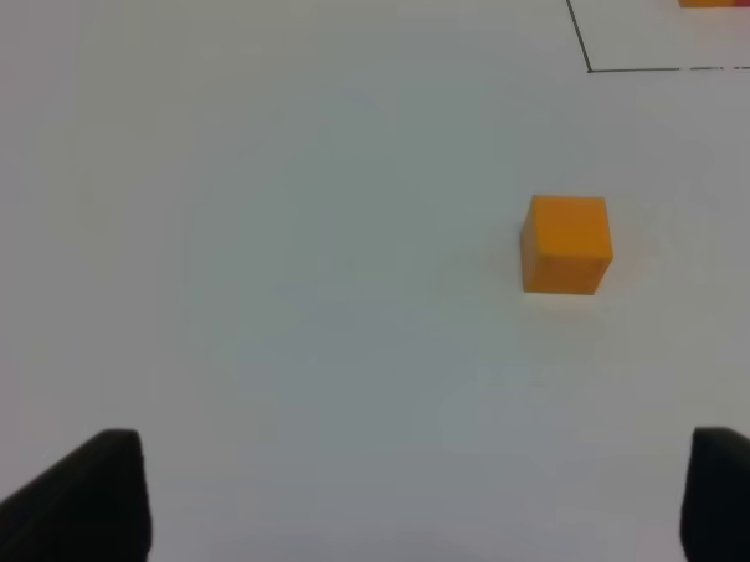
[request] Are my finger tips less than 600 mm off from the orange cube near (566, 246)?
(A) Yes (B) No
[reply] A
